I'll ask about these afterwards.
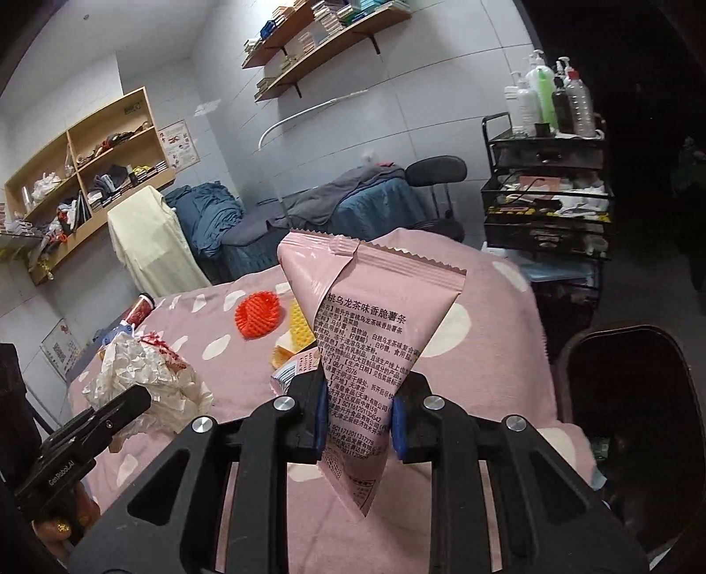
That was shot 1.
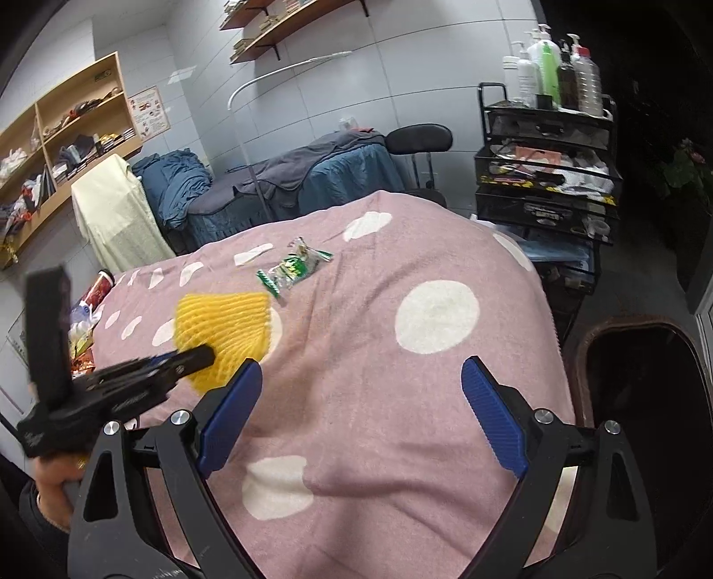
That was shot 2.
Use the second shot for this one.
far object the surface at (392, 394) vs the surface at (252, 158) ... the surface at (252, 158)
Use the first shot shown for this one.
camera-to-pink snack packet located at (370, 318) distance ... 9 centimetres
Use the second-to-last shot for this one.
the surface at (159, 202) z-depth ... 137 centimetres
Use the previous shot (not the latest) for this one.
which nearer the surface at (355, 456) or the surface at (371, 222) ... the surface at (355, 456)
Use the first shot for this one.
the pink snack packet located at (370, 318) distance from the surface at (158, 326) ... 92 centimetres
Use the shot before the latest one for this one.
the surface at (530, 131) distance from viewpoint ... 52 centimetres
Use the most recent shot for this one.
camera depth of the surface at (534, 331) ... 19 centimetres
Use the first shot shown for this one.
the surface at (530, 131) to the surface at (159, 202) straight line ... 195 centimetres
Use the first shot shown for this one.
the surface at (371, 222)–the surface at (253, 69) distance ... 177 centimetres
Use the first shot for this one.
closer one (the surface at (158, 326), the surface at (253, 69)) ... the surface at (158, 326)
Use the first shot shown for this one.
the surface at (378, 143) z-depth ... 136 centimetres
